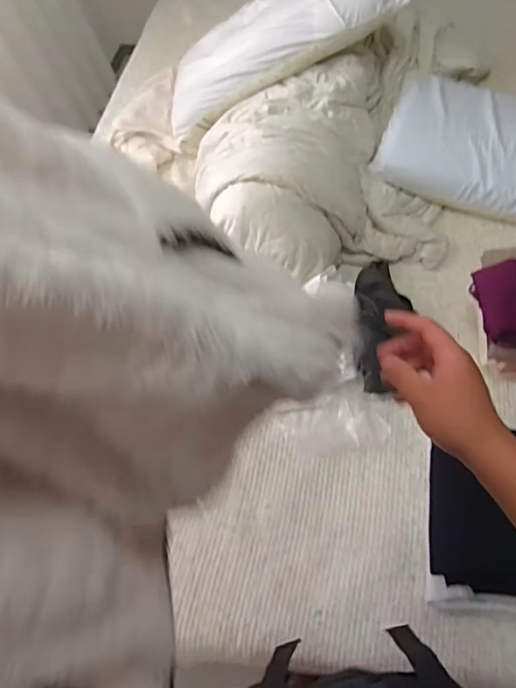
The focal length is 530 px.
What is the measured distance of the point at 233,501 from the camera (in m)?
1.031

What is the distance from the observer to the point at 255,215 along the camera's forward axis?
1.028 meters

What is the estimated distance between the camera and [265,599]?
0.961 m

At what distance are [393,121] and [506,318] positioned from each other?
1.982ft

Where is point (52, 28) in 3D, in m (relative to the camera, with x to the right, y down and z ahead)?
(-0.705, -1.094, 1.770)

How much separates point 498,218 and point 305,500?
2.516ft

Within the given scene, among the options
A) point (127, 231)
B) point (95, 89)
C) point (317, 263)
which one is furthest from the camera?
point (95, 89)

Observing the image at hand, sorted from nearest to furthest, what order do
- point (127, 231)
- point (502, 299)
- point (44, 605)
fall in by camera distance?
point (44, 605), point (127, 231), point (502, 299)

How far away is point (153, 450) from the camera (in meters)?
0.401

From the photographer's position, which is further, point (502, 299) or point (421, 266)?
point (421, 266)

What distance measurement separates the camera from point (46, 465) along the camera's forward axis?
0.372 m

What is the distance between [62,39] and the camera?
1.822 m

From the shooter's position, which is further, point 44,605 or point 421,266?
point 421,266

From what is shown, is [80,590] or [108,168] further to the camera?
[108,168]

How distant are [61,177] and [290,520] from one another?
2.589ft

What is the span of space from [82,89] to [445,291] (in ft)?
5.264

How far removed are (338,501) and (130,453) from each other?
67.9cm

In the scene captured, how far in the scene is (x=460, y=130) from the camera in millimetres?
1166

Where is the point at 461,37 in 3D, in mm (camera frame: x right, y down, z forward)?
(596, -904, 1359)

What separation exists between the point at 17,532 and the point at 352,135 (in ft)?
3.704

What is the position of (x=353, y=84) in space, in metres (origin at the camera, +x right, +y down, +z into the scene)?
(0.242, -0.665, 1.236)

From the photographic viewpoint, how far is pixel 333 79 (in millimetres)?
1235

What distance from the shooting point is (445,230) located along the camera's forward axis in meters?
1.204
